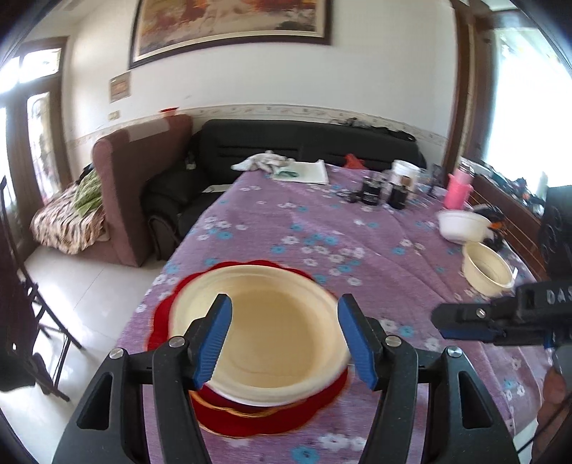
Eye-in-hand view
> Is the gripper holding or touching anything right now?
The dark gripper fingers reach over a large cream bowl, but it isn't clear whether they are touching it.
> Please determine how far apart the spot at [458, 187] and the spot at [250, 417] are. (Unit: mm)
797 mm
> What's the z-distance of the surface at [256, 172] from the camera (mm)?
679 mm
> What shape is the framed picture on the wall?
Rectangular
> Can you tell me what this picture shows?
A robot gripper is over a cream bowl on a red plate, on a table with a flowery purple-grey cover, in a living room with dark sofas and a framed painting on the wall.
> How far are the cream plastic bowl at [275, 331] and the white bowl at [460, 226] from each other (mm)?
444 mm
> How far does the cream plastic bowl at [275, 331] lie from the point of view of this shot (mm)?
200 mm
